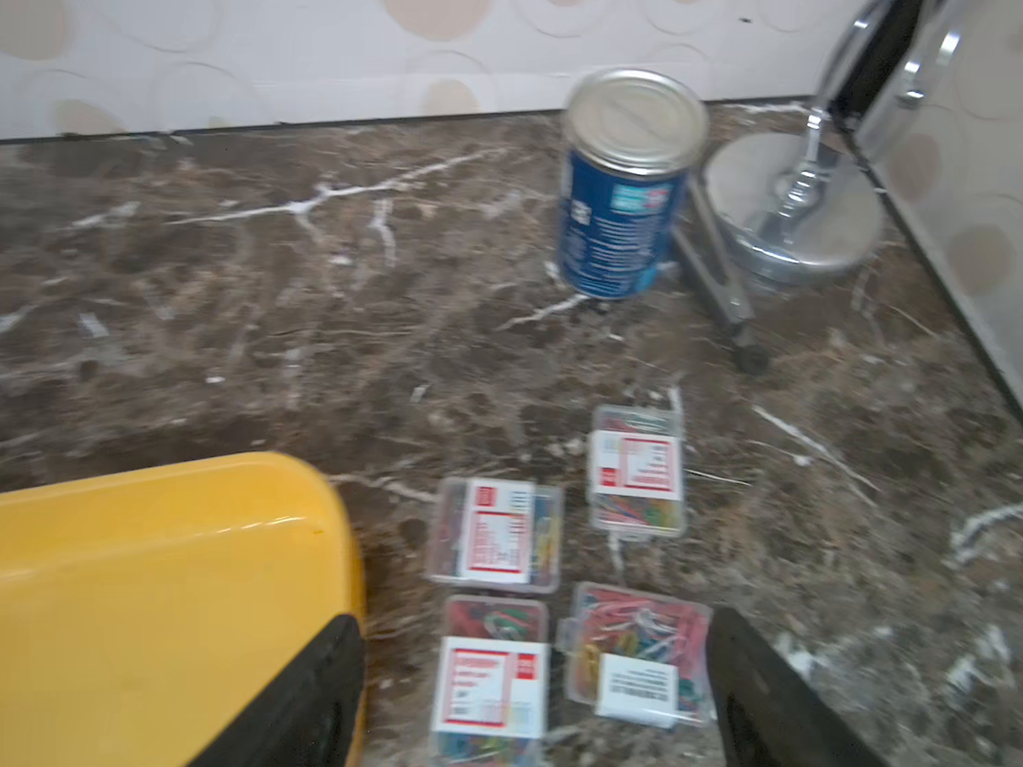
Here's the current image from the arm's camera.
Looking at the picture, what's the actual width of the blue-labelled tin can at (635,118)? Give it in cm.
7 centimetres

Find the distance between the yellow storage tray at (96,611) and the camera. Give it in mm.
240 millimetres

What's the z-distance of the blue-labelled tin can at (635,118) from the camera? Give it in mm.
270 millimetres

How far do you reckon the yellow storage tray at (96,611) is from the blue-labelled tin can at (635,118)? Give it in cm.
39 centimetres

